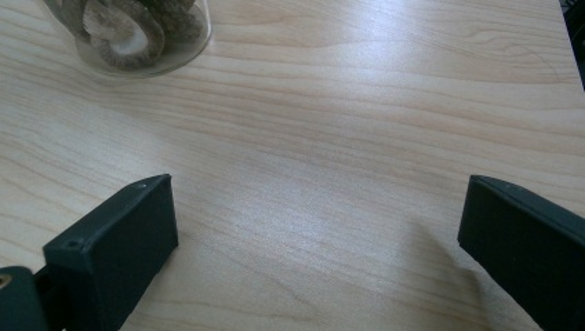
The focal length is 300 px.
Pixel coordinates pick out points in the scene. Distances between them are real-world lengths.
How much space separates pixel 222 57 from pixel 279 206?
7.7cm

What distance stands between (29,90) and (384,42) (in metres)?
0.160

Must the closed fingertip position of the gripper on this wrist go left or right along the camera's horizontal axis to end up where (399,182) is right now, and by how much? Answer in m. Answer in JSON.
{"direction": "right", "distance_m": 0.032}

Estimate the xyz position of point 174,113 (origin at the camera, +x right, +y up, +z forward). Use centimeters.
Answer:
(-4.7, 2.1, 12.1)

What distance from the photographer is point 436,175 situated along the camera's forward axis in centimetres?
11.5

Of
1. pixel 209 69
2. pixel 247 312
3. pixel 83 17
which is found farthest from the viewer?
pixel 209 69

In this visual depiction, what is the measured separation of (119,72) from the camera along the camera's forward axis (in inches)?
4.96

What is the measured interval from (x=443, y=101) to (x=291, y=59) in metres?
0.072

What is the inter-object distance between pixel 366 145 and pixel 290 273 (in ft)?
0.189

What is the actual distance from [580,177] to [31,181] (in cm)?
20.6

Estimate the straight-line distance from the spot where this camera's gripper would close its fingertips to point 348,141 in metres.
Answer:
0.022

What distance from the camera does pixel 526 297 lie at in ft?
0.219

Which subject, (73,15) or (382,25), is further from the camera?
(382,25)

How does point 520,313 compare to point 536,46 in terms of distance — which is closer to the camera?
point 520,313

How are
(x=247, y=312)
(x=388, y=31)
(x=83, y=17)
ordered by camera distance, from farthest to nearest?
1. (x=388, y=31)
2. (x=83, y=17)
3. (x=247, y=312)

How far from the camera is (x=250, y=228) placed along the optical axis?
3.94 inches

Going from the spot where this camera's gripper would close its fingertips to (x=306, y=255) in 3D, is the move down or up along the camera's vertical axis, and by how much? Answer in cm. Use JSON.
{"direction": "down", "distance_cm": 2.3}

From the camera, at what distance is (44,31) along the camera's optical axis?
0.138 m

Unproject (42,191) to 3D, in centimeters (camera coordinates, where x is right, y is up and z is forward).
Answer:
(-8.5, -0.9, 10.1)

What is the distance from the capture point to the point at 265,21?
0.501 feet

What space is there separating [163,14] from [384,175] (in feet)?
0.346

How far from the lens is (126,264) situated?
62 mm

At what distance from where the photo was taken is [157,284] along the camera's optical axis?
0.294 feet

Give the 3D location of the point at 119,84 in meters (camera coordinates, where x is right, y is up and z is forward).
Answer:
(-0.073, 0.034, 0.126)

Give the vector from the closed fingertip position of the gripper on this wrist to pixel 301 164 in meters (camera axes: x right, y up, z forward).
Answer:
(-0.005, 0.007, 0.001)

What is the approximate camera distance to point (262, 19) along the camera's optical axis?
153 millimetres
